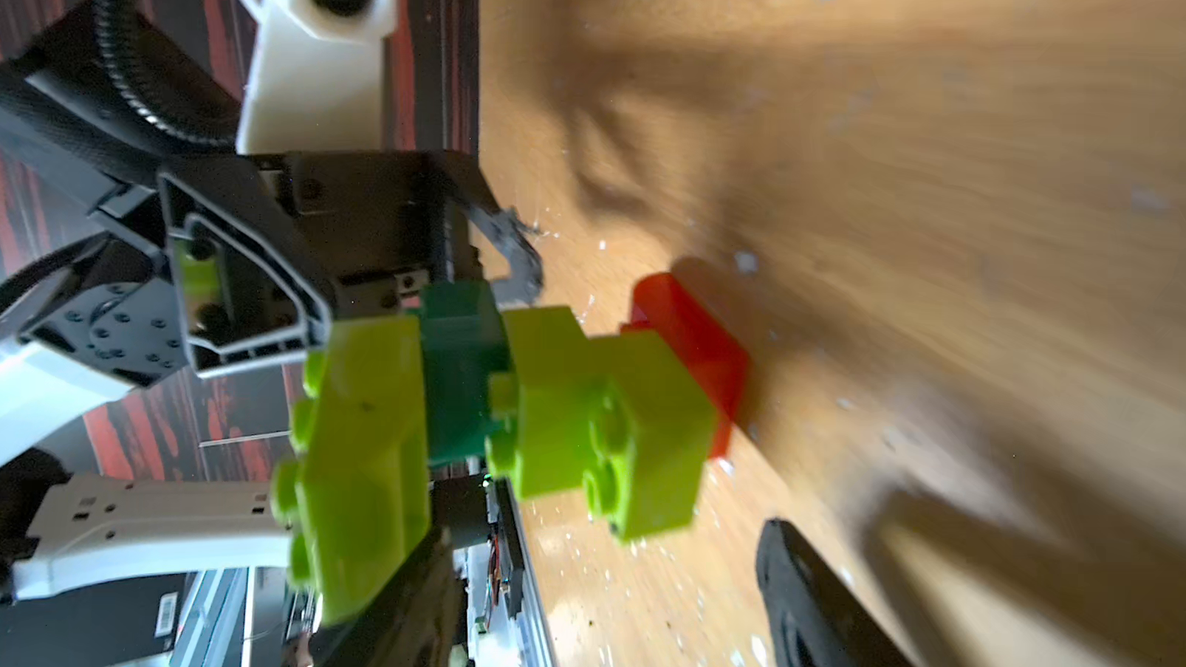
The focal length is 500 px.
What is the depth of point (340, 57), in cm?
17.4
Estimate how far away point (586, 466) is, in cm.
11.3
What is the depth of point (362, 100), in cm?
18.3
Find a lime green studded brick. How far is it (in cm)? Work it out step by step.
Location: (354, 489)
Edges: (274, 474), (426, 466)
Apparent span = √((426 − 274)² + (474 − 466)²) = 152 px
Physical span ≈ 2.7 cm
Distance = focal length × physical span / apparent span = 500 × 2.7 / 152 = 8.9 cm
